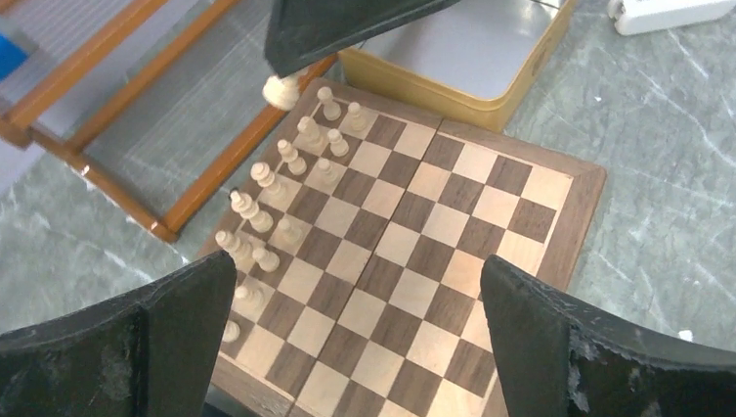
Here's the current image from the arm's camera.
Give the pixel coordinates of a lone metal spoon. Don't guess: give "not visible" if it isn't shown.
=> not visible
How much is the distance from pixel x=383, y=277 to pixel x=265, y=148? Answer in cm. Digits only.
=> 17.3
What distance separates the board located at x=429, y=257 from the camera? Answer in cm. Digits only. Don't guess: give "not visible" if it isn't shown.
=> 33.4
Do you have the shallow tan tray in sight? Return a boolean.
=> true
